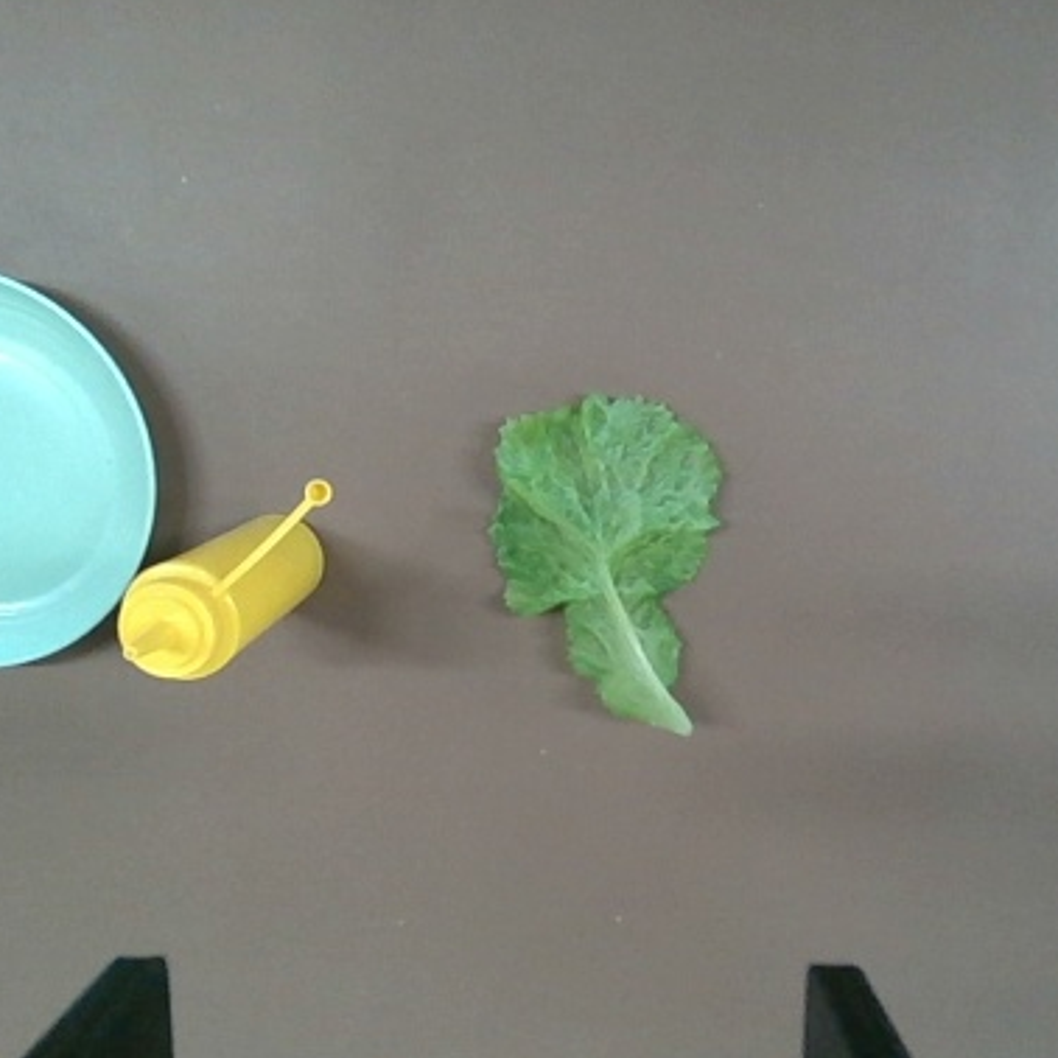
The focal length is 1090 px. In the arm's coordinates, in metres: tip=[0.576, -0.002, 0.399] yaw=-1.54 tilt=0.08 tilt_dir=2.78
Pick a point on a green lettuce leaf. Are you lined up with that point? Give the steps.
Green lettuce leaf: at (608, 522)
Where the gripper would land: (562, 572)
Error right in the image ≈ 0.023 m
Error up in the image ≈ 0.025 m
Image right, in the arm's axes = (cos(yaw), sin(yaw)) = (cos(-1.54), sin(-1.54)) = (0.031, -1.000)
Image up, in the arm's axes = (-sin(yaw), cos(yaw)) = (1.000, 0.031)
Move = error right × image right + error up × image up = 0.023 × (0.031, -1.000) + 0.025 × (1.000, 0.031) = (0.026, -0.022) m
Target = tip + move = (0.576, -0.002) + (0.026, -0.022) = (0.602, -0.024) m
Distance to move = √(0.026² + (-0.022)²) = 0.034 m
Lined up (within 0.02 m)? 0.034 ≥ 0.02, so no
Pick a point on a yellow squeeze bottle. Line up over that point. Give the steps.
Yellow squeeze bottle: at (225, 597)
Where the gripper would land: (562, 572)
Error right in the image ≈ -0.127 m
Error up in the image ≈ 0.012 m (measured in the arm's xy plane; from this camera angle, the point appears below the landing spot)
Image right, in the arm's axes = (cos(yaw), sin(yaw)) = (cos(-1.54), sin(-1.54)) = (0.031, -1.000)
Image up, in the arm's axes = (-sin(yaw), cos(yaw)) = (1.000, 0.031)
Move = error right × image right + error up × image up = -0.127 × (0.031, -1.000) + 0.012 × (1.000, 0.031) = (0.008, 0.127) m
Target = tip + move = (0.576, -0.002) + (0.008, 0.127) = (0.584, 0.125) m
Distance to move = √(0.008² + 0.127²) = 0.127 m
Already lined up (within 0.02 m)? 0.127 ≥ 0.02, so no
